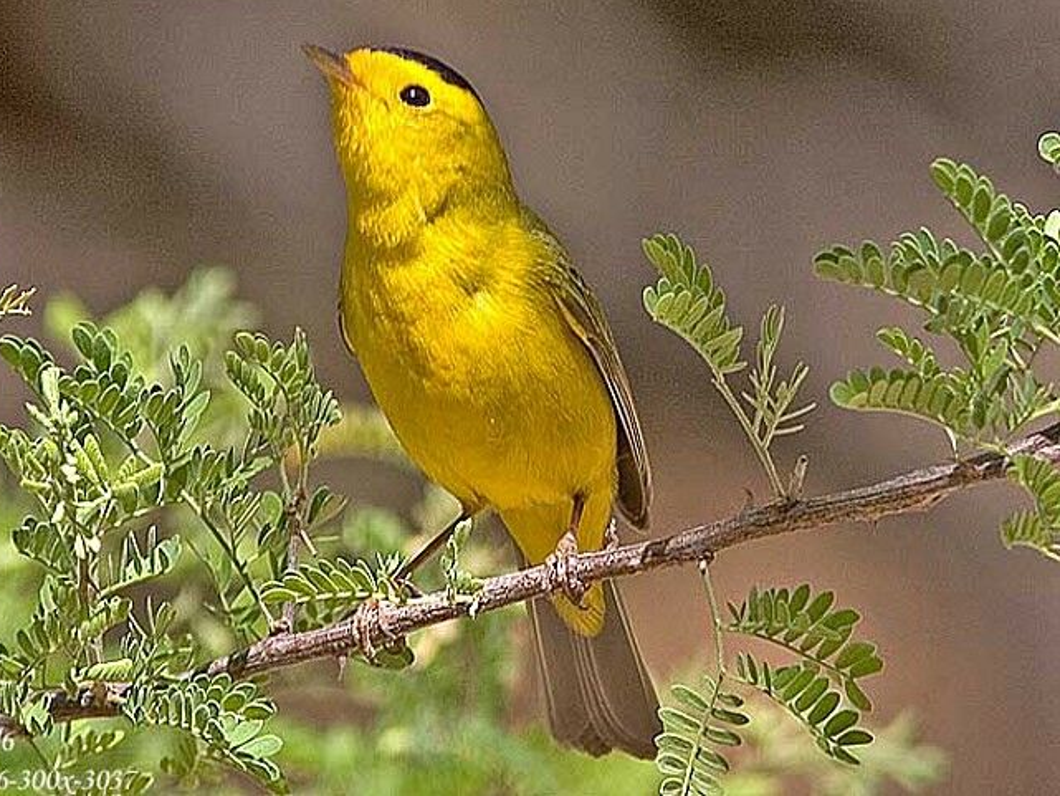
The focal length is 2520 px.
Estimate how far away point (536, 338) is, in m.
0.355
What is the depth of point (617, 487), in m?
0.375
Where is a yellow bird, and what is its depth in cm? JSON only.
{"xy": [493, 359], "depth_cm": 35.1}
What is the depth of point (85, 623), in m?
0.283
